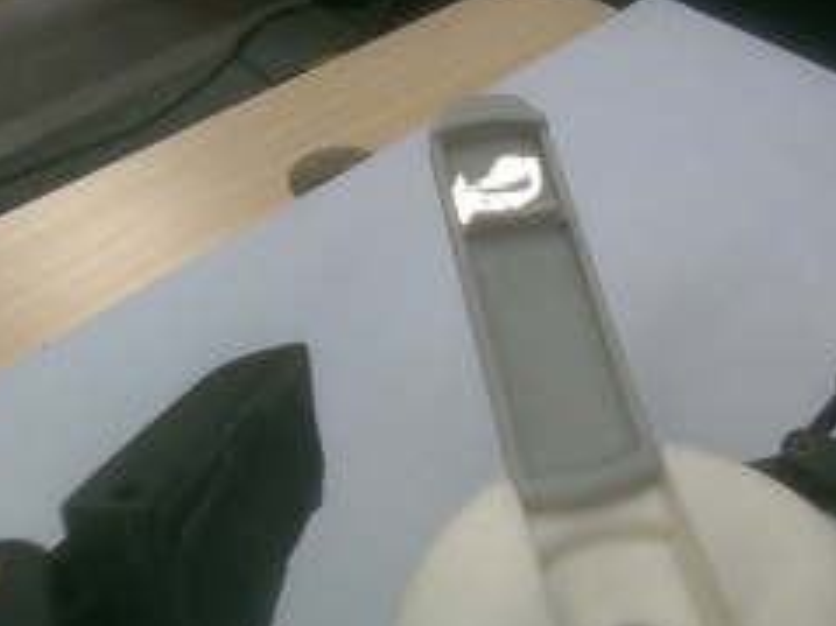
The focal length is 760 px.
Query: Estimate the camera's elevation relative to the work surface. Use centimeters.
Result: 22.4
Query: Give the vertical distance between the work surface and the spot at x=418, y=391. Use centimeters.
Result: 0.0
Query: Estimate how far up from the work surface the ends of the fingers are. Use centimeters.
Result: 13.3
